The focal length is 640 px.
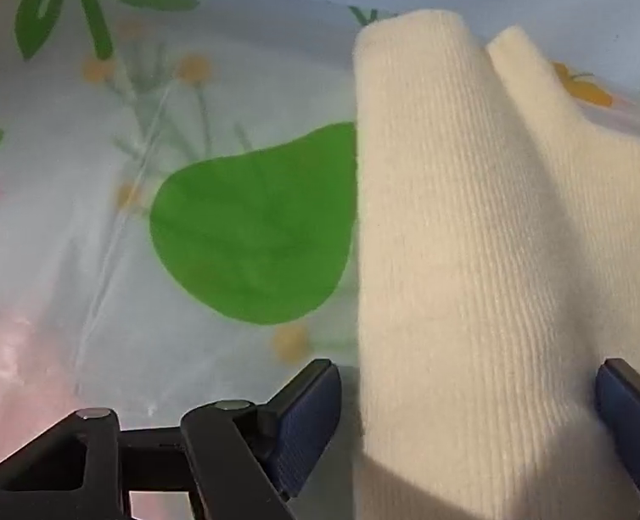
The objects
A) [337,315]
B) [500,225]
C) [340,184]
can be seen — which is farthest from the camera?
[340,184]

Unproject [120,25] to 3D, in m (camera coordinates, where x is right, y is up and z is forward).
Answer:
(-0.072, 0.078, 0.203)

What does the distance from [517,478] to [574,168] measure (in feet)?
0.365

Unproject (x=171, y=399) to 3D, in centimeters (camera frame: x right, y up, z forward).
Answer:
(-3.7, -3.4, 15.2)

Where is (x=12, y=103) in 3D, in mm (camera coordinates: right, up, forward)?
(-100, 47, 182)

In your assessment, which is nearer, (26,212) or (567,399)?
(567,399)

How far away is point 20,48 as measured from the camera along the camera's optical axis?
0.191 m

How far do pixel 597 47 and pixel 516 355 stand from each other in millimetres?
237

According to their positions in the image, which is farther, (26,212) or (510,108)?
(510,108)

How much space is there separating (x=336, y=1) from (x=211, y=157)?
0.133 metres

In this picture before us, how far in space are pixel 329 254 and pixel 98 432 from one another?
0.322 ft

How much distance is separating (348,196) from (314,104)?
0.035 meters

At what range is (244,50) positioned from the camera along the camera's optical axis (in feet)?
0.693

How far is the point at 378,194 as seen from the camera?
16.6 centimetres

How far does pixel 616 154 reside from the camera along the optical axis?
0.188 m

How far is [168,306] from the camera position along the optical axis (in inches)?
6.42

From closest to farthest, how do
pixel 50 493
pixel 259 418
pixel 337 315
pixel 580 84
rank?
pixel 50 493 → pixel 259 418 → pixel 337 315 → pixel 580 84

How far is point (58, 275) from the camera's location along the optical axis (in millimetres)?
161

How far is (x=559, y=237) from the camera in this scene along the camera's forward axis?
161 mm

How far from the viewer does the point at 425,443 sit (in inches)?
4.83

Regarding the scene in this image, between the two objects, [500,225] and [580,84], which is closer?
[500,225]

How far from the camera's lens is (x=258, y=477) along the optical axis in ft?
0.275

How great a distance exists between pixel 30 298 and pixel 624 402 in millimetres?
144
